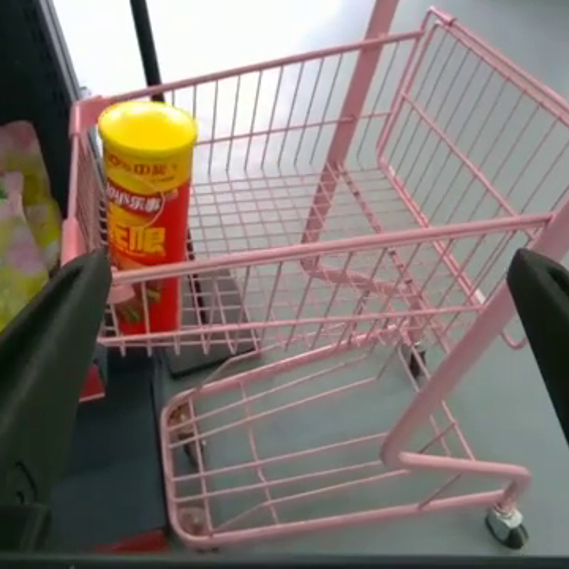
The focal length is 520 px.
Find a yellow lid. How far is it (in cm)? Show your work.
Position in the image: (147, 127)
Opposite edges: (100, 129), (196, 129)
Apparent size = 196 − 100 = 96 px
True size ≈ 6.5 cm
Distance from the camera = focal length × true size / apparent size = 520 × 6.5 / 96 = 35.2 cm
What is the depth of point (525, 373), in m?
1.208
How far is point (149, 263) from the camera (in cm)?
41.4
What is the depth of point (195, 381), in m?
1.178
